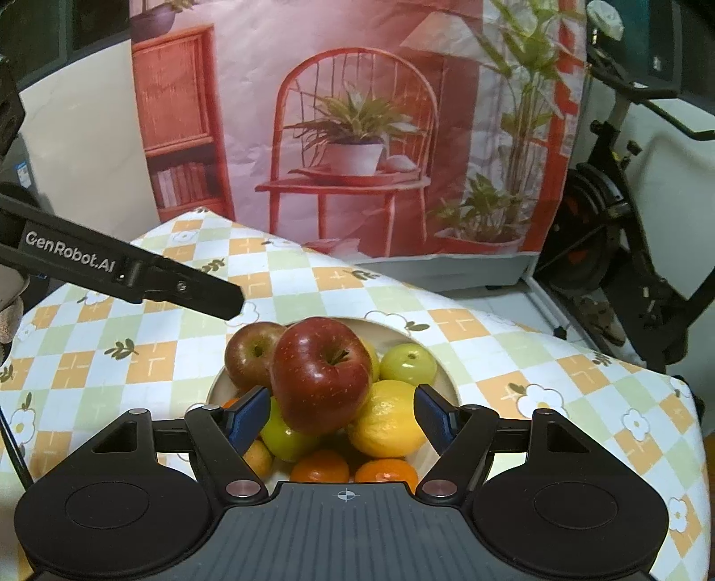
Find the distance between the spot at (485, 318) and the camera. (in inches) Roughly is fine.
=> 14 inches.
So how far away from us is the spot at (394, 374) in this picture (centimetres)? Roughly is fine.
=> 25 centimetres.
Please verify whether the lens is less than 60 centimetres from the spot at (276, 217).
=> No.
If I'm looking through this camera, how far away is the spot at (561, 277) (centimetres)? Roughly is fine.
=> 107 centimetres.
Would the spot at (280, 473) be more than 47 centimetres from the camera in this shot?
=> No.
